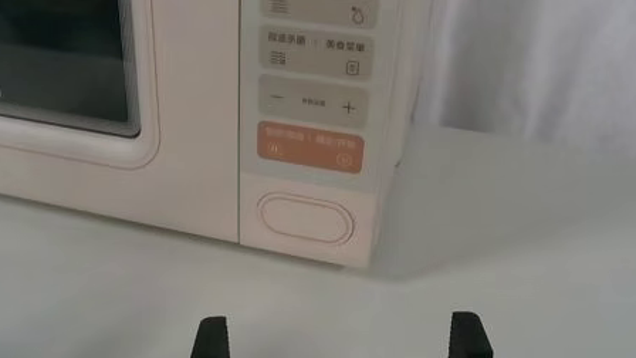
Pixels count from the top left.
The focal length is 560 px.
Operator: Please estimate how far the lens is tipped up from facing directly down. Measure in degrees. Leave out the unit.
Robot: 60
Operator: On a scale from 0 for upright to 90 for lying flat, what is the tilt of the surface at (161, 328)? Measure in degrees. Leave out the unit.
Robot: 90
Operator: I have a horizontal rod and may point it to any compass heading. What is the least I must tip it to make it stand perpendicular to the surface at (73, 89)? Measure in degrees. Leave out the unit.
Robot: 1
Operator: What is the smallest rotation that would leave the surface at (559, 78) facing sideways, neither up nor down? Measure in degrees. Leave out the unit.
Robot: 3
